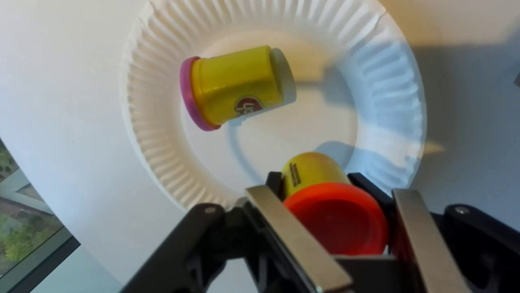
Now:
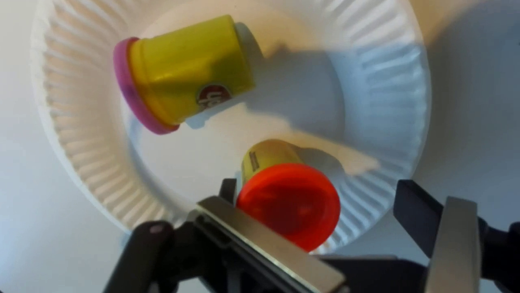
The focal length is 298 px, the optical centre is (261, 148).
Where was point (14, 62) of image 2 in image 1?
[108, 66]
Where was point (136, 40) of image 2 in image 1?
[198, 58]
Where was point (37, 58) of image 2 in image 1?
[126, 66]
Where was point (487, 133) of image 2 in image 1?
[484, 160]
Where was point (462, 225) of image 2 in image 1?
on the gripper
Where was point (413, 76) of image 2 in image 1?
[412, 106]
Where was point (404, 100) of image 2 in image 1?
[405, 124]
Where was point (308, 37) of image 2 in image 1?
[330, 65]
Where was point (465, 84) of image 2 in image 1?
[464, 115]
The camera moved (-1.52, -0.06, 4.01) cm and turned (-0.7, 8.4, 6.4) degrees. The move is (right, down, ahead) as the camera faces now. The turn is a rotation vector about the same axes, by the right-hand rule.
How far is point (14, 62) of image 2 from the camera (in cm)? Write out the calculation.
In image 1: (108, 66)
Lens distortion: small
Without the rotation = (108, 66) rotated by (0.7, -8.4, -6.4) degrees = (38, 76)
Shift in x = 38 - 14 = 24 px
Pixels from centre = 38 - 261 = -223 px
Depth = (focal length · move right - pixels from centre · move ahead) / shift = (298 · (-1.52) - (-223) · 4.01) / 24 = (-452.96 - (-894.23)) / 24 = 441.27 / 24 = 18.4 cm
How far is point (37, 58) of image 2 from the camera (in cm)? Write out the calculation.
In image 1: (126, 66)
Lens distortion: small
Without the rotation = (126, 66) rotated by (0.7, -8.4, -6.4) degrees = (59, 74)
Shift in x = 59 - 37 = 22 px
Pixels from centre = 59 - 261 = -202 px
Depth = (focal length · move right - pixels from centre · move ahead) / shift = (298 · (-1.52) - (-202) · 4.01) / 22 = (-452.96 - (-810.02)) / 22 = 357.06 / 22 = 16.2 cm
